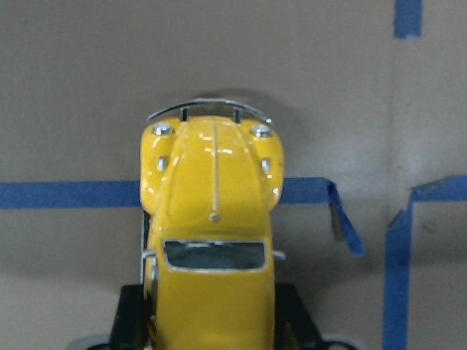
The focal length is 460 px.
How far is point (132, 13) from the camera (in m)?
0.169
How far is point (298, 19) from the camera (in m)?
0.170
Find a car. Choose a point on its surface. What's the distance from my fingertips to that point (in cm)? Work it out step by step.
Where the fingertips would meet: at (211, 308), depth ≈ 16.0 cm
Car: at (212, 231), depth ≈ 14.0 cm
Ahead = object depth - fingertip depth = 14.0 - 16.0 = -2.0 cm
Right of the fingertips ≈ -0.1 cm
Down from the fingertips ≈ -3.1 cm
Total distance = sqrt(ahead^2 + right^2 + down^2) = sqrt((-2.0)^2 + (-0.1)^2 + (-3.1)^2) = 3.7 cm
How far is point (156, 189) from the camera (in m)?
0.150
